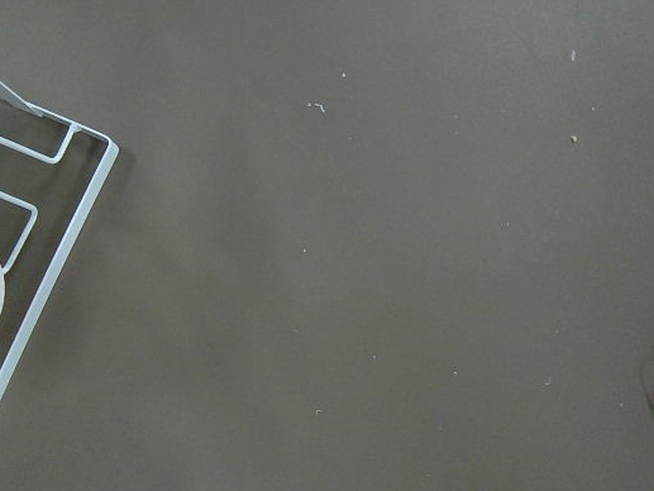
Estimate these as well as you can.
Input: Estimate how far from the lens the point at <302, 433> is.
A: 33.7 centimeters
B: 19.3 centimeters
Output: A
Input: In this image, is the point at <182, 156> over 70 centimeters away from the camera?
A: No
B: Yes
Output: A
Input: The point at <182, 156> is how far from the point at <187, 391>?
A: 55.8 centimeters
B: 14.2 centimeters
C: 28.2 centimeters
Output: B
